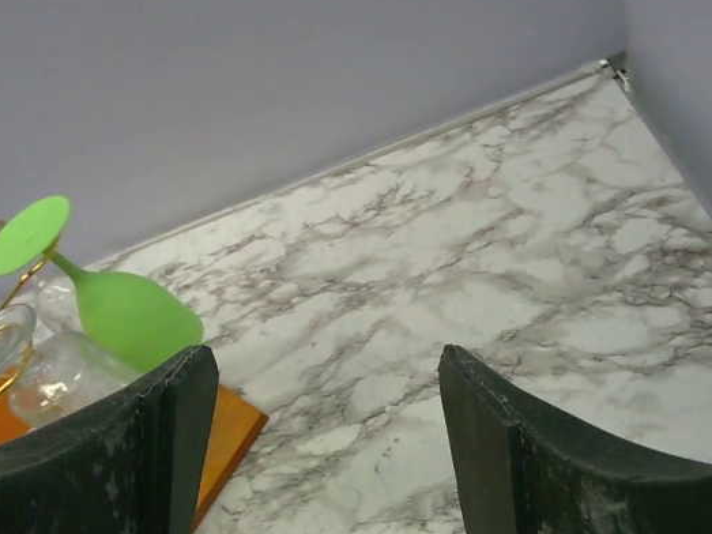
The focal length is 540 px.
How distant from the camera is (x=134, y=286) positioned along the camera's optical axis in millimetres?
448

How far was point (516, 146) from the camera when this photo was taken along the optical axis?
71.7cm

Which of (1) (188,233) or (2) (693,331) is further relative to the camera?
(1) (188,233)

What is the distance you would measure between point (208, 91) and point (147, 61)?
8.2cm

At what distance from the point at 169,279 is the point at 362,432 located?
42.8cm

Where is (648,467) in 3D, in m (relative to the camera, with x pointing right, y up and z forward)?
(0.035, -0.024, 0.063)

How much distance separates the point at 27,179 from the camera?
78.2 centimetres

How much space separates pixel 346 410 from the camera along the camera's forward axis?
587 mm

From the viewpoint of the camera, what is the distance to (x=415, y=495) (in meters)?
0.51

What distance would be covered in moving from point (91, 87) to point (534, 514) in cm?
75.9

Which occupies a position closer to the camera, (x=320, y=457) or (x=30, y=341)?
(x=30, y=341)

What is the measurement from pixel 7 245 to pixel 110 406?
352mm

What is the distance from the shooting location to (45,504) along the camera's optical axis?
64 millimetres

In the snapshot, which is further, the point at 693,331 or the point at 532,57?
the point at 532,57

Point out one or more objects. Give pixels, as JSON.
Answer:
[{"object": "green glass", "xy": [132, 315]}]

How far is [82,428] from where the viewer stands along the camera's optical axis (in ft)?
0.28

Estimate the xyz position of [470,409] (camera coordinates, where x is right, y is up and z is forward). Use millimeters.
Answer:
(24, -30, 110)

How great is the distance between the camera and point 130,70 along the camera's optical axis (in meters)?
0.67
